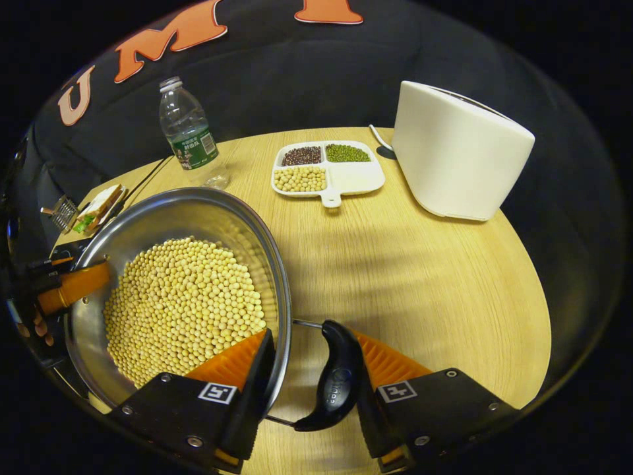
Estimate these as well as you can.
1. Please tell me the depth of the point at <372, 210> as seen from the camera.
about 249 mm
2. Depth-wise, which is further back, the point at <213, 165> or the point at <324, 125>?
the point at <324, 125>
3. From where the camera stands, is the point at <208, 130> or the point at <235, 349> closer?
the point at <235, 349>
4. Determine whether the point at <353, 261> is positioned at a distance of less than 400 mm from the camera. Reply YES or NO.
YES
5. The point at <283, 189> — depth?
about 264 mm
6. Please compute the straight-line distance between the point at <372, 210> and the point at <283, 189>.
about 115 mm
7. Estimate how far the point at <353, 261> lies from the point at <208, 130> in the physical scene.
about 273 mm
